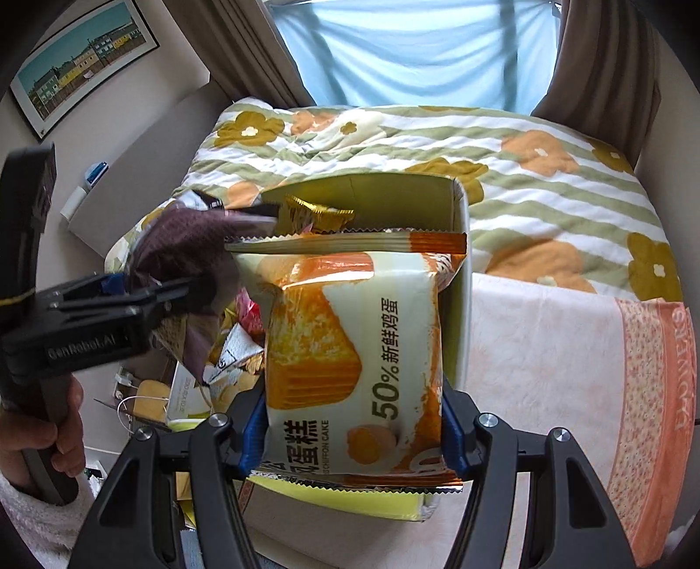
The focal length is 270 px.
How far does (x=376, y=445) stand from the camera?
7.7cm

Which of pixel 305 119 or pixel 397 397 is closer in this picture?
pixel 397 397

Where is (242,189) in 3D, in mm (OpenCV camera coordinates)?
(-359, -364, 797)

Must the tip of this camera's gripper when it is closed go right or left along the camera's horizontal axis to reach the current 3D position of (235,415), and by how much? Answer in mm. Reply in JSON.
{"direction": "left", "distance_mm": 39}

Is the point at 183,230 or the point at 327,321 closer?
the point at 327,321

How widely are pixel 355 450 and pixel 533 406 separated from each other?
25.2 centimetres

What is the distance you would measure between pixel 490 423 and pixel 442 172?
0.733m

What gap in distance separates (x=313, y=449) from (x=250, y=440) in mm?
20

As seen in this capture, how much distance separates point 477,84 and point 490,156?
0.602 metres

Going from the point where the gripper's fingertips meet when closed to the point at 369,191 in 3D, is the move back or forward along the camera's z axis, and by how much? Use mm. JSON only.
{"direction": "forward", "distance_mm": 157}

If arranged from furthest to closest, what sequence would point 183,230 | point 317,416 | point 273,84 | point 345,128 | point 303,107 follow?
point 303,107
point 273,84
point 345,128
point 183,230
point 317,416

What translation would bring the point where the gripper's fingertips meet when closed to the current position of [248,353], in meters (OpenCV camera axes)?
(-0.088, 0.011, 0.087)

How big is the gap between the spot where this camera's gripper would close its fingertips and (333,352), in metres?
0.056

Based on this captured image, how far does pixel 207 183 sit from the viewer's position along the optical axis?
79.8 centimetres

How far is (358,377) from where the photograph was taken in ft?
0.252

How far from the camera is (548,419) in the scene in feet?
0.685

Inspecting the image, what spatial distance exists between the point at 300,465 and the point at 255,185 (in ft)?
2.963

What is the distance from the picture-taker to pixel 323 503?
13.9 centimetres

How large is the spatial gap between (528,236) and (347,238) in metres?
0.564

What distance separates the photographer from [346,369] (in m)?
0.077

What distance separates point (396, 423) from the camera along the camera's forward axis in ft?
0.251

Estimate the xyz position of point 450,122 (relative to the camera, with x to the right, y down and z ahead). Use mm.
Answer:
(352, -615, 746)

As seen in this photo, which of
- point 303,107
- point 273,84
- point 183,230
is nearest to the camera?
point 183,230

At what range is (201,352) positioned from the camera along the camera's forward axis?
15.6cm

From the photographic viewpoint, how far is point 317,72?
0.980 meters

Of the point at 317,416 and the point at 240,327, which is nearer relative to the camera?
the point at 317,416

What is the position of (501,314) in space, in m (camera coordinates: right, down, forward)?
(0.178, 0.019, 0.280)
